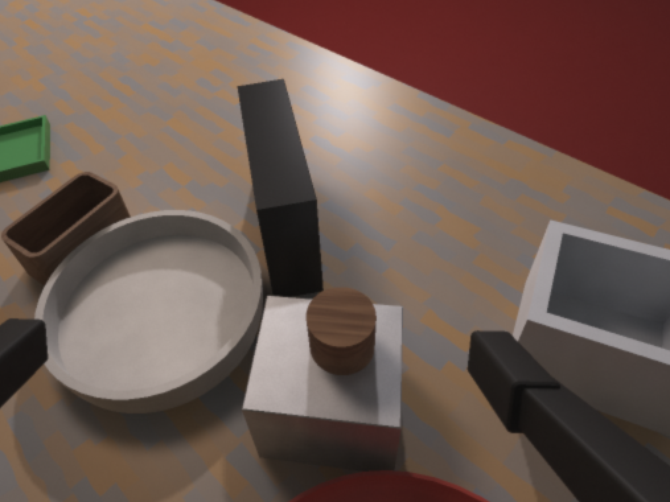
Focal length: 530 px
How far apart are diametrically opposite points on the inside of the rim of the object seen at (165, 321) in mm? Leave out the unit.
127
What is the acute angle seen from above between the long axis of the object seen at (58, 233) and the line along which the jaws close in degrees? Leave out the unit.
56
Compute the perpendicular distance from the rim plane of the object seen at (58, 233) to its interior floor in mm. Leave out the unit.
34
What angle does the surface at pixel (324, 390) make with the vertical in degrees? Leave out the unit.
90
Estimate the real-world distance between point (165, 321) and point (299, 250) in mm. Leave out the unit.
95
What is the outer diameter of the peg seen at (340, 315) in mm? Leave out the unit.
30
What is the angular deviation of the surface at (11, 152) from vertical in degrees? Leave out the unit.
90
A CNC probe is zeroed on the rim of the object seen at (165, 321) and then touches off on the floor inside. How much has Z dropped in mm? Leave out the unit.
18
